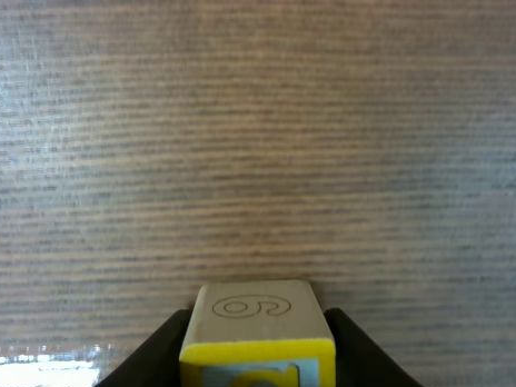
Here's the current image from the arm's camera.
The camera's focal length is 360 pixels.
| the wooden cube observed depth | 69 mm |
